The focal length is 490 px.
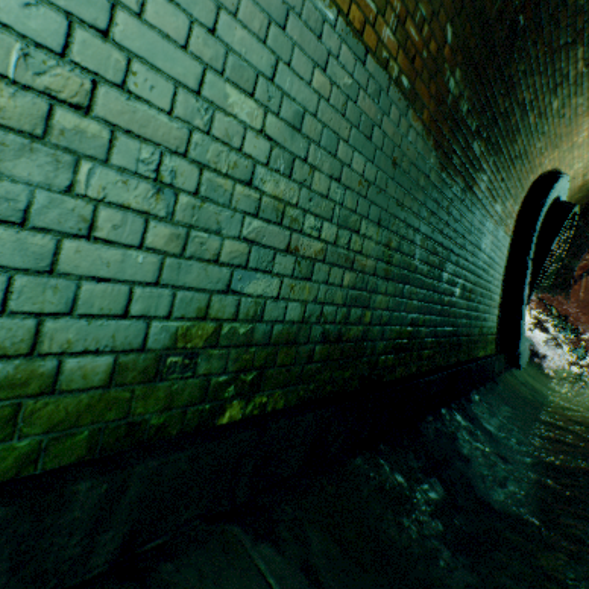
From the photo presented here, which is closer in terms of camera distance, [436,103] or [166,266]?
[166,266]

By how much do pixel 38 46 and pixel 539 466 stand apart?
4.15 meters

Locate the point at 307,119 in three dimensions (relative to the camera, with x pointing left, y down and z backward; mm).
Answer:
(-54, -695, -1848)

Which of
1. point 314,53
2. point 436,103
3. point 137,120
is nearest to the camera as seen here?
point 137,120

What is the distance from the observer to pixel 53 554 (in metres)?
1.16

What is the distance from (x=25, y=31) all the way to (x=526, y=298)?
733 centimetres

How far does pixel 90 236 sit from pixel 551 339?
14.0 meters

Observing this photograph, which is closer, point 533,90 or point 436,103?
point 436,103

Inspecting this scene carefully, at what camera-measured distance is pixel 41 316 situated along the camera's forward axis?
1.13m

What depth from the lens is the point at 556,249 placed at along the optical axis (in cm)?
816

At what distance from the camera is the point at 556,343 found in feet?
42.2

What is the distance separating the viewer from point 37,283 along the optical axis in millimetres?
1104

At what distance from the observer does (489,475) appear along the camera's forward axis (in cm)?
320

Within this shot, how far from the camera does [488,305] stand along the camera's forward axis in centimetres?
606

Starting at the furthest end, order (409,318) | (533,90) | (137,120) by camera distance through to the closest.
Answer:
(533,90), (409,318), (137,120)

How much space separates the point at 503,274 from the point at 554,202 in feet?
8.46

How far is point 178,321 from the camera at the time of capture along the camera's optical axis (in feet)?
4.90

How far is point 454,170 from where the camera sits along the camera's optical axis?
370cm

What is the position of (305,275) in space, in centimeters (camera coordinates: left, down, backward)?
(-5, -9, -207)

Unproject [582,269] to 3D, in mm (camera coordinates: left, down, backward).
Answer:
(-15115, -1396, -24503)

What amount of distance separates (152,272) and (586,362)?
26.5 meters

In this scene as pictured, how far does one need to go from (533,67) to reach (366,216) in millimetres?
3322
